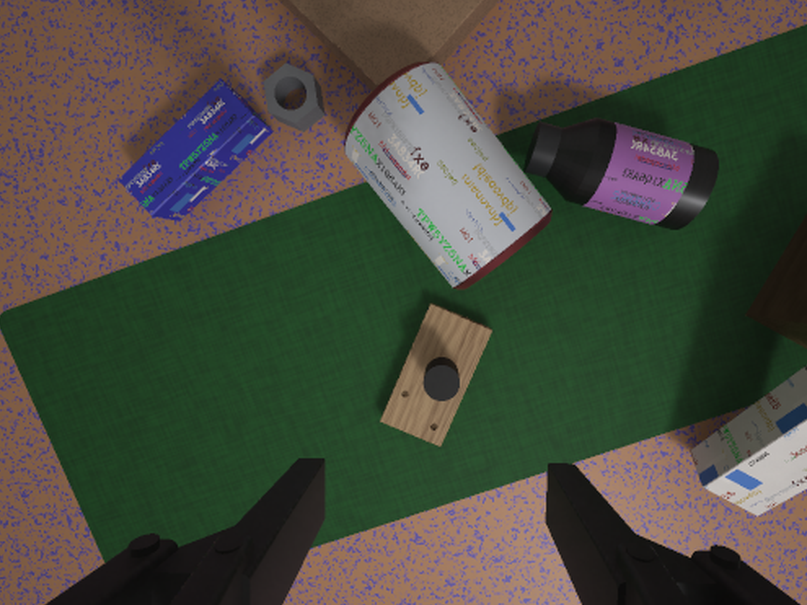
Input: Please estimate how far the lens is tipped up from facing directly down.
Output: 7°.
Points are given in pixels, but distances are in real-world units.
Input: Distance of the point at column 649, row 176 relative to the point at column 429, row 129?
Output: 5 inches.
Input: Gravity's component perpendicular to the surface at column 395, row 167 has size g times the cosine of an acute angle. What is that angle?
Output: 35°.
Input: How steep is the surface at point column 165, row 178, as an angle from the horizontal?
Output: 0°.
